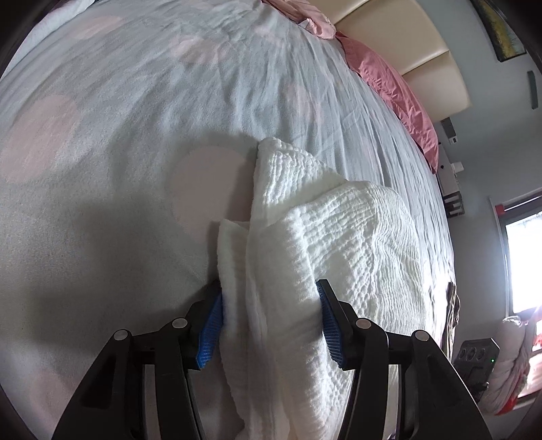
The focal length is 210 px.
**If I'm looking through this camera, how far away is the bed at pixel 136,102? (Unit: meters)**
0.10m

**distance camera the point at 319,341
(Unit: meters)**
0.09m

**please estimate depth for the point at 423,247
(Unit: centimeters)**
37cm

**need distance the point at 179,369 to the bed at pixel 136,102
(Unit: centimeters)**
16cm

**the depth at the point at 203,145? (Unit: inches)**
5in

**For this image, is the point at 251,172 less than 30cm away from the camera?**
Yes

